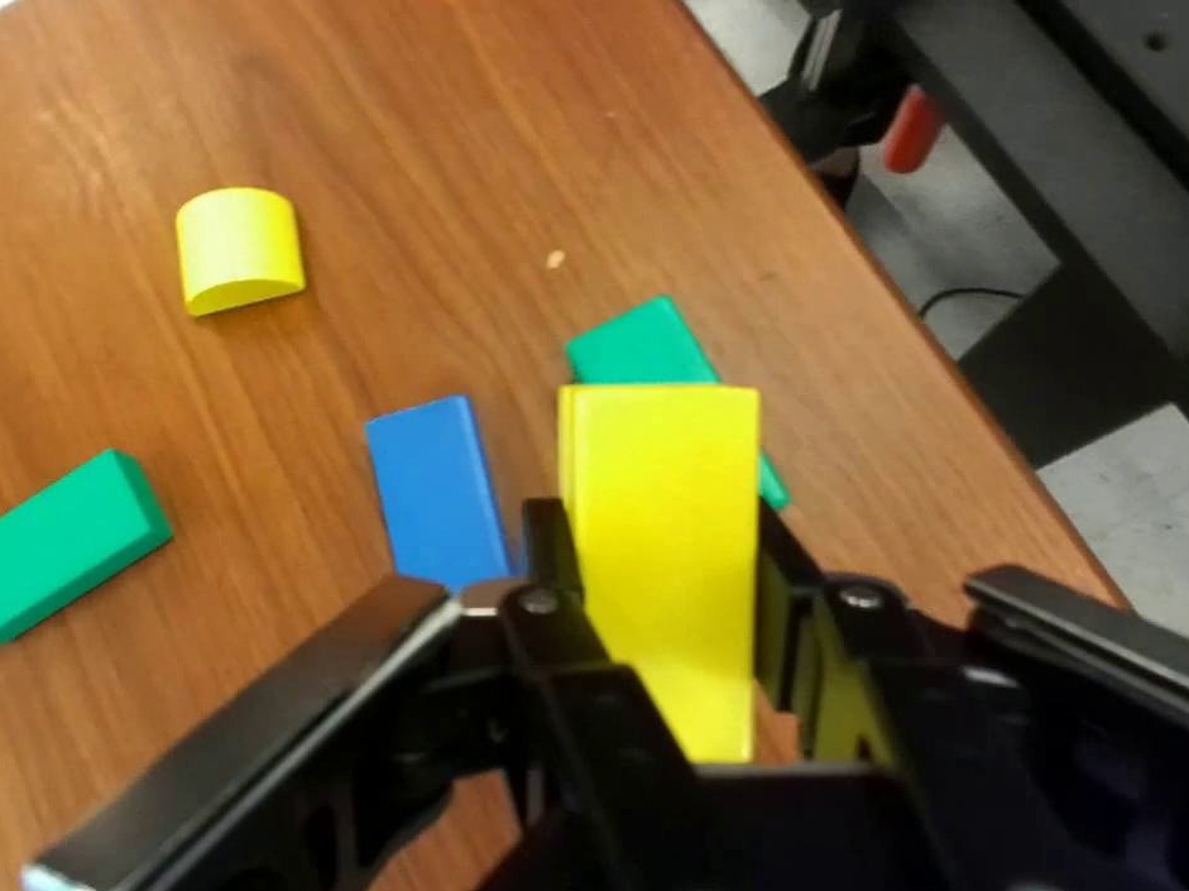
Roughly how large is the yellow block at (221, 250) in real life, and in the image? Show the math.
Physical size ~ 3.5 cm
Endpoints: (179, 257), (297, 238)
Size in the image = sqrt((297 - 179)**2 + (257 - 238)**2) = 120 px
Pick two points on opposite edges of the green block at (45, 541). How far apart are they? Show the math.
Physical size ~ 3.0 cm
Endpoints: (22, 504), (80, 595)
Size in the image = sqrt((80 - 22)**2 + (595 - 504)**2) = 108 px
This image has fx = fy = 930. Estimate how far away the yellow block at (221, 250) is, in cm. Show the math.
Distance = focal length * physical size / size in the image = 930 * 3.5 / 120 = 27.1 cm
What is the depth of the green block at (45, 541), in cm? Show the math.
Distance = focal length * physical size / size in the image = 930 * 3.0 / 108 = 25.8 cm
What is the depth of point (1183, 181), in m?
0.301
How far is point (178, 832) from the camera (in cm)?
8.2
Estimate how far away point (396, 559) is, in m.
0.243
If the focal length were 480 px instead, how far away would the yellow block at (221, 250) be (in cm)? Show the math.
Distance = focal length * physical size / size in the image = 480 * 3.5 / 120 = 14.0 cm
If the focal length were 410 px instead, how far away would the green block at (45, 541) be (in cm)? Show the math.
Distance = focal length * physical size / size in the image = 410 * 3.0 / 108 = 11.4 cm
